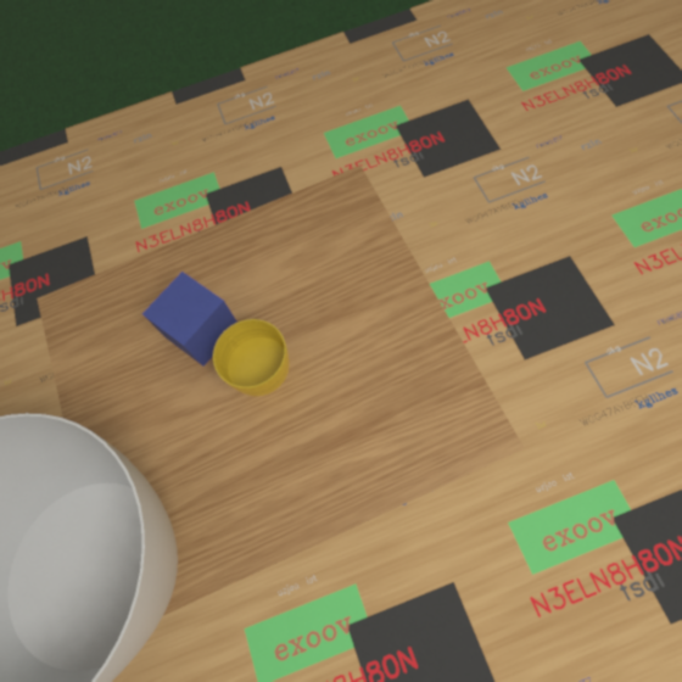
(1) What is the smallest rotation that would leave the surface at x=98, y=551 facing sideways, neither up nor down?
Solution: 90°
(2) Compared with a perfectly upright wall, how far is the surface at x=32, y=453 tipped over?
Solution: 12°
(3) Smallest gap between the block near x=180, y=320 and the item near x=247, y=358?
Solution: 0.012 m
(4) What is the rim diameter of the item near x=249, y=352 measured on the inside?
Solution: 0.063 m
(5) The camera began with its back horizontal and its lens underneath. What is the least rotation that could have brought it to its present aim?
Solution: 24°
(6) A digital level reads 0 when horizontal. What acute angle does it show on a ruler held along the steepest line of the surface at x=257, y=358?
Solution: 0°
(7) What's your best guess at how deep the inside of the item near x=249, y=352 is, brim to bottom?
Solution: 0.031 m
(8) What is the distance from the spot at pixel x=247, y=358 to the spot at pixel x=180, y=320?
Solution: 0.072 m
